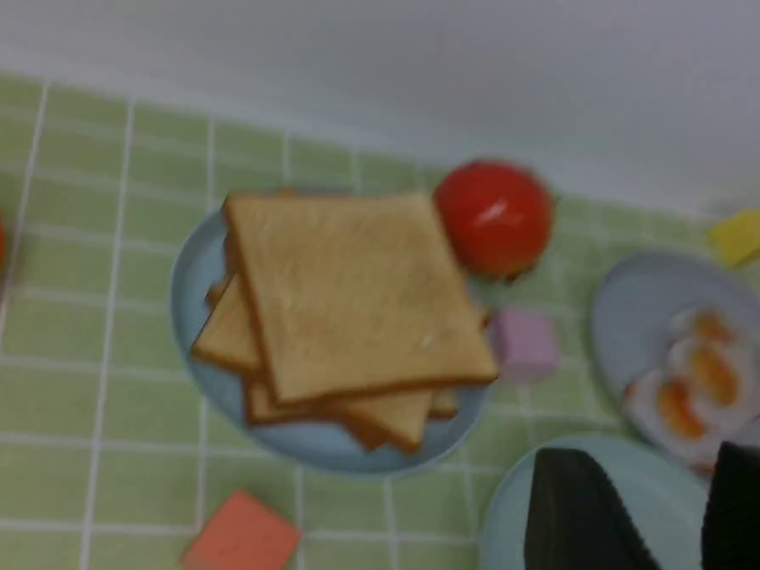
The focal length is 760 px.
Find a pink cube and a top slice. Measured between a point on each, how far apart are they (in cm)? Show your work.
Pink cube: at (528, 354), depth ~ 42.3 cm
Top slice: at (358, 299), depth ~ 36.3 cm
Gap in the image plane ~ 9.8 cm
Depth gap = 42.3 - 36.3 = 6.0 cm
Distance = sqrt(gap in the image plane**2 + depth gap**2) = sqrt(9.8**2 + 6.0**2) = 11.5 cm
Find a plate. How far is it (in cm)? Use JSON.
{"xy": [660, 489], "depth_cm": 43.8}
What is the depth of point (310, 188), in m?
0.452
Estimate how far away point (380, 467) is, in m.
0.375
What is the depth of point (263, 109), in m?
0.470
